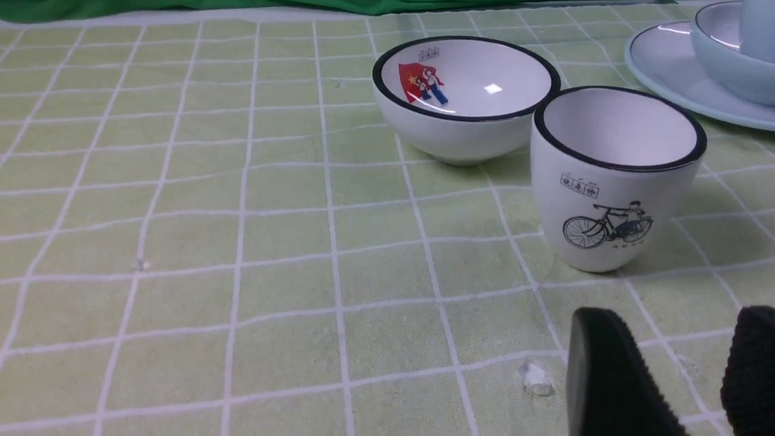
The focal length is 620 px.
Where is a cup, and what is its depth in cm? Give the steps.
Location: (618, 142)
Edge pixels: (607, 271), (623, 88)
Span in the image = √((623 − 607)² + (271 − 88)²) = 184 px
Real span ≈ 9.2 cm
Distance = focal length × real span / span in the image = 620 × 9.2 / 184 = 31.0 cm
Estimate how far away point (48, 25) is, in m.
0.54
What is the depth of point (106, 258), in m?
0.32
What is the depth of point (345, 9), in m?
0.58
